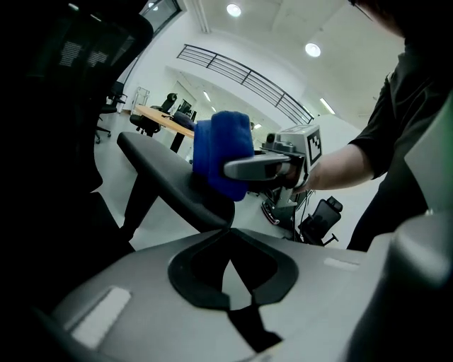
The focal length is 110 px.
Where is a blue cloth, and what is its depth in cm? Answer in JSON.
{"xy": [222, 140], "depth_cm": 12.9}
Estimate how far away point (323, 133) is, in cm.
267.8
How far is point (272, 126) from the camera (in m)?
3.874
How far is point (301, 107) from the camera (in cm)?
329.8
